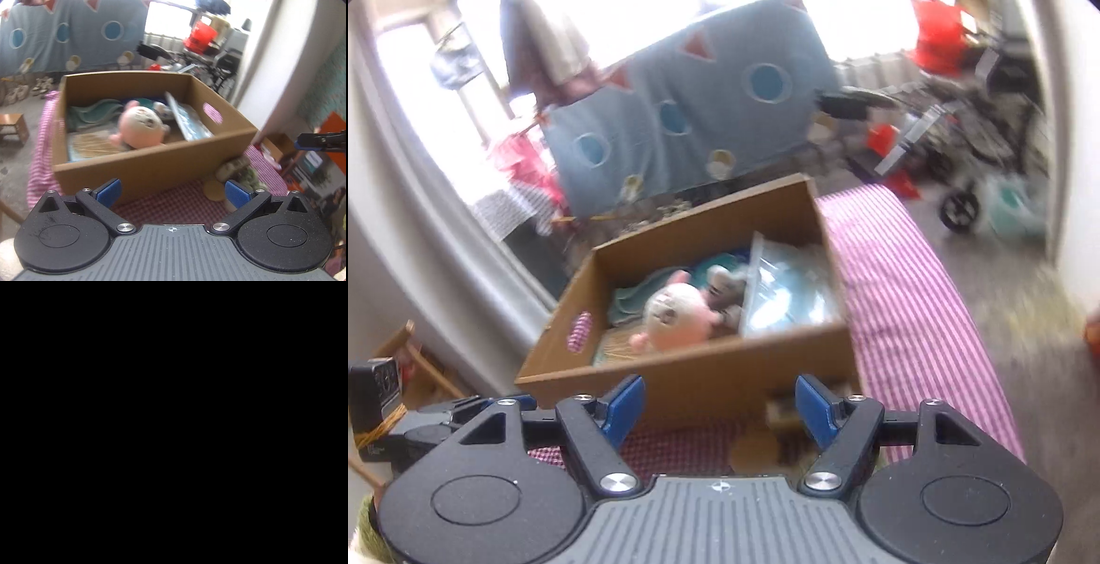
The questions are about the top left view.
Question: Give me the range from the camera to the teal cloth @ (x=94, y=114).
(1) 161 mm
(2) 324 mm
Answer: 2

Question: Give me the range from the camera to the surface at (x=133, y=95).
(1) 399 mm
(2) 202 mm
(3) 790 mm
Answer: 1

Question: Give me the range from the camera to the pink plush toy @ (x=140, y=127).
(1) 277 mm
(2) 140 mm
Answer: 1

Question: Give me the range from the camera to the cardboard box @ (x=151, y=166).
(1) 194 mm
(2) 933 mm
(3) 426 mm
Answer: 1

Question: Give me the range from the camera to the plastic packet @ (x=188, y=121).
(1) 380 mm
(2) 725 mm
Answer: 1

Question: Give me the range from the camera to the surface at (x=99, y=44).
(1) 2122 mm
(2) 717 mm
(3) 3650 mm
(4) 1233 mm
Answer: 4

